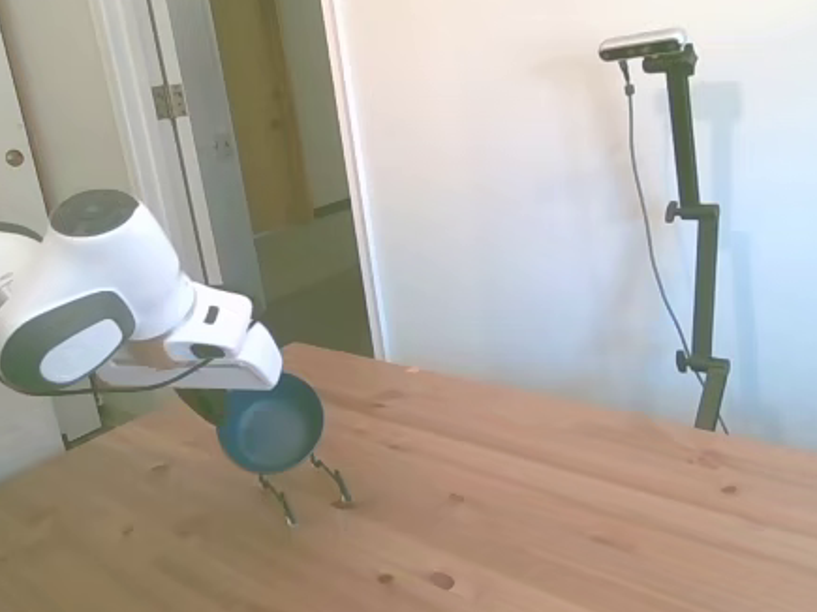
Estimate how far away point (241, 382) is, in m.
0.768
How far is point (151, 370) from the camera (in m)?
0.773
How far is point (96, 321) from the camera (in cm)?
60.8
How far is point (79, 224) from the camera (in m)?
0.601
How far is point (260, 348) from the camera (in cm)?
74.1
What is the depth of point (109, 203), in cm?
62.1
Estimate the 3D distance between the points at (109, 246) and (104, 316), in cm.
5.8
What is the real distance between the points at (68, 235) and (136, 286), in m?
0.071
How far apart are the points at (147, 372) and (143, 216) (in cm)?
21.8
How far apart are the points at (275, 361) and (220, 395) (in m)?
0.110
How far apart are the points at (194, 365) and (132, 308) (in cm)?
13.0
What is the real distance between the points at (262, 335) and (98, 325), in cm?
17.7
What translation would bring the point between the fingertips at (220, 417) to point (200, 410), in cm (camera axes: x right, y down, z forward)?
-1.5, -1.6, -3.3
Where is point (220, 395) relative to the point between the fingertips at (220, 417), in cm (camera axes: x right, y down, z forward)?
0.9, -3.3, -3.7
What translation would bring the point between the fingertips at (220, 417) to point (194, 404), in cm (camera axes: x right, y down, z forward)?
-1.9, -2.4, -4.2
